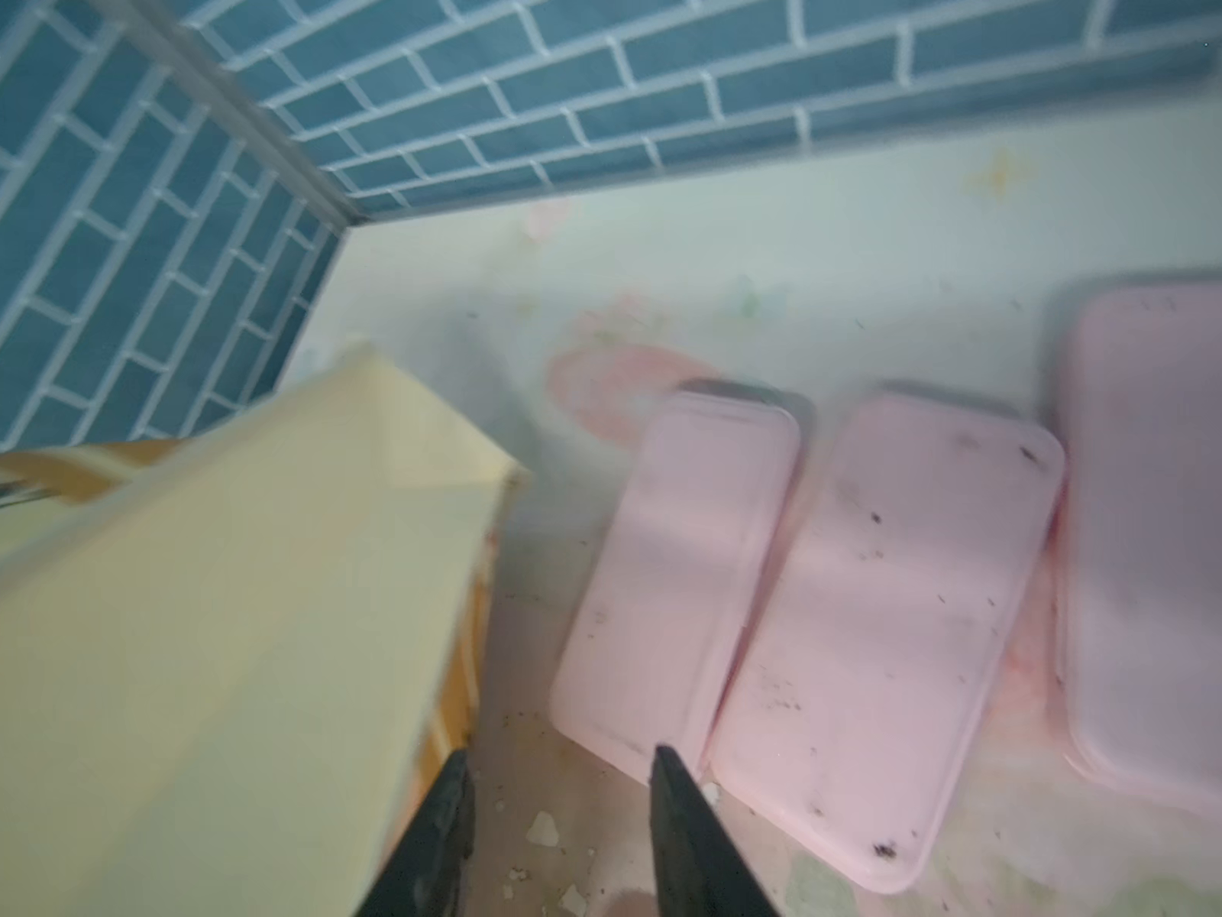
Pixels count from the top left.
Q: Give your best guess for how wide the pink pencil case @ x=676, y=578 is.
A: 3.4 inches
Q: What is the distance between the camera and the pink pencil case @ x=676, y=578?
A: 11.2 inches
